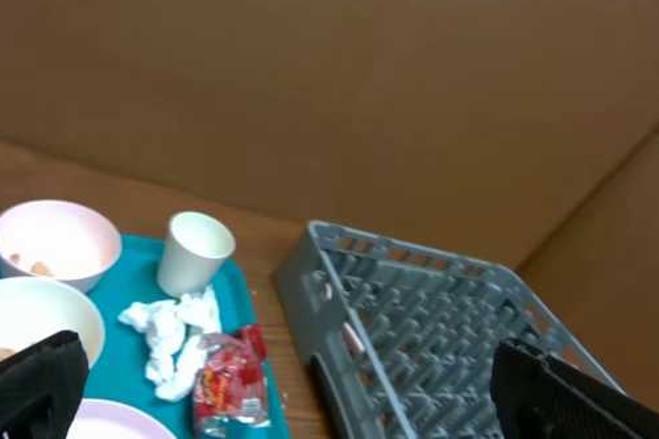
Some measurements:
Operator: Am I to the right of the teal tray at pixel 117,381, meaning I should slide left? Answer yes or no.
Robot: Yes
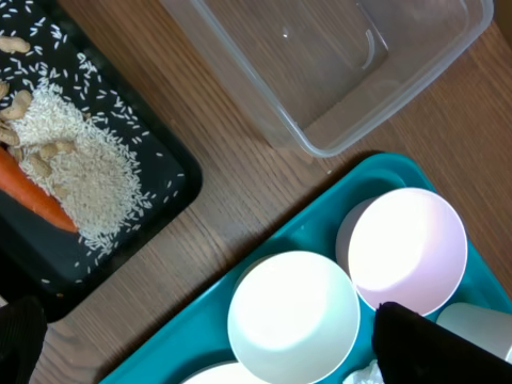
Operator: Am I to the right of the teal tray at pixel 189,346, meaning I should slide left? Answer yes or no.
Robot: Yes
